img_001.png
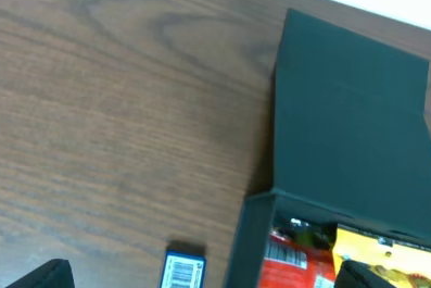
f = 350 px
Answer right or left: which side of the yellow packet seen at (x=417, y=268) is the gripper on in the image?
Left.
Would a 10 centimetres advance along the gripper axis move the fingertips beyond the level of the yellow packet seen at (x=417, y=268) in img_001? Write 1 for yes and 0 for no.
0
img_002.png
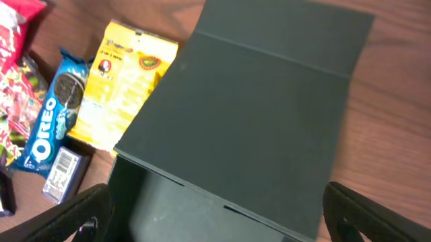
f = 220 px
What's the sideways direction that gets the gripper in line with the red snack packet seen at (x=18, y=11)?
Left.
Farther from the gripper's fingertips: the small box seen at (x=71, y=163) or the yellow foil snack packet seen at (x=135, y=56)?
The small box.
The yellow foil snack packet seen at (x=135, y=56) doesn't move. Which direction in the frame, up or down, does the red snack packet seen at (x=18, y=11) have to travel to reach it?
Down.
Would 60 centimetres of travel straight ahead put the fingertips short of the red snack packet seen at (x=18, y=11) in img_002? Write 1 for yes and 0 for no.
0
